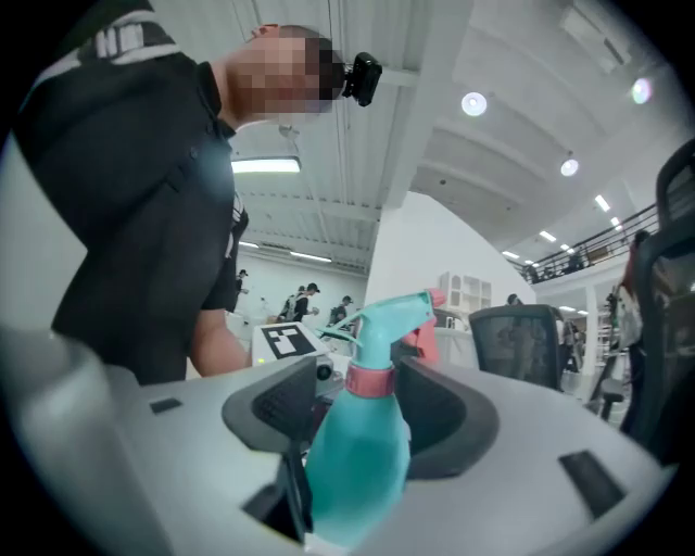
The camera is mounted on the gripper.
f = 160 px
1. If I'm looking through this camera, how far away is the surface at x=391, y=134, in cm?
approx. 130.6 cm
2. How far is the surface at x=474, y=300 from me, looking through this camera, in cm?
approx. 242.2 cm
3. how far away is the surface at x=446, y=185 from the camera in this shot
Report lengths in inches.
approx. 148.8 in
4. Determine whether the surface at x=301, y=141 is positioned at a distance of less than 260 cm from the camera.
yes
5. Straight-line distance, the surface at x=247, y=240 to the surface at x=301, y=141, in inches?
approx. 158.4 in
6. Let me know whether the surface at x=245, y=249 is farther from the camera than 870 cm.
no
